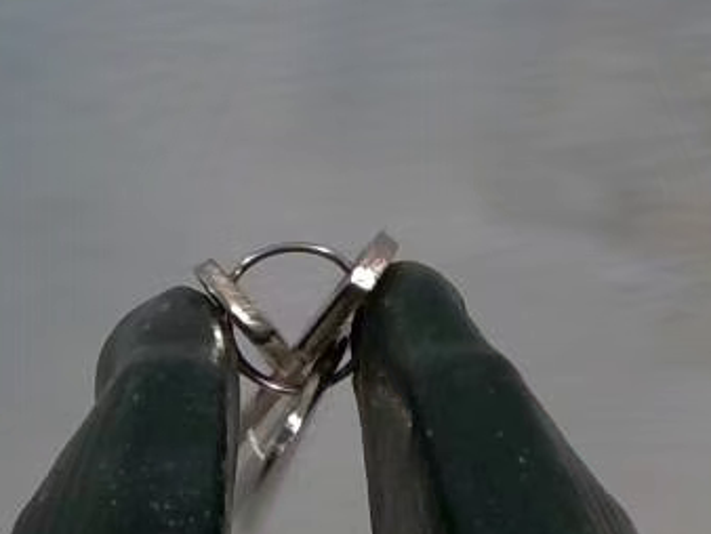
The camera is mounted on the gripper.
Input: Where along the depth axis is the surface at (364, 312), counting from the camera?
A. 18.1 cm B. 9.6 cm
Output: B
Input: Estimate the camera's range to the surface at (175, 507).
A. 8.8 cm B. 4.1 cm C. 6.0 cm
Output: C
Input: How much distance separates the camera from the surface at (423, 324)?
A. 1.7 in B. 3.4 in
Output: B
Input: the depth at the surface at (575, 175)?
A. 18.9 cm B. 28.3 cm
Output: A
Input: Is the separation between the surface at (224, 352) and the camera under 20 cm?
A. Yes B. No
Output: A
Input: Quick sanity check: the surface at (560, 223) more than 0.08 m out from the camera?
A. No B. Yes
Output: B
